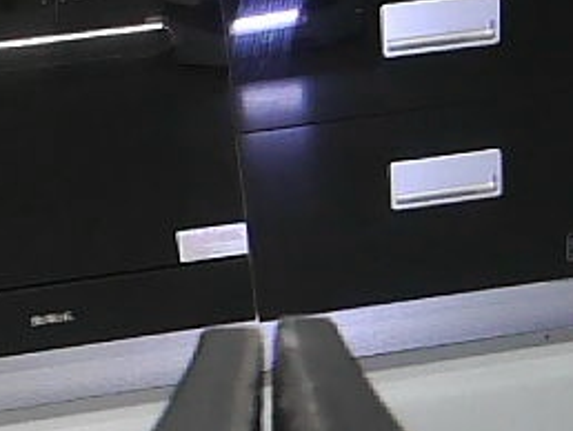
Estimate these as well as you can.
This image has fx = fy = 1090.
The spot at pixel (49, 221) is at a depth of 1.52 m.
How much farther the spot at pixel (41, 141) is than the spot at pixel (249, 405) from the camera: 1.36 m.
The spot at pixel (300, 267) sits 1.62 m from the camera.
In camera coordinates, the spot at pixel (387, 241) has a depth of 1.62 m.
The spot at pixel (152, 316) appears at a camera distance of 1.62 m.
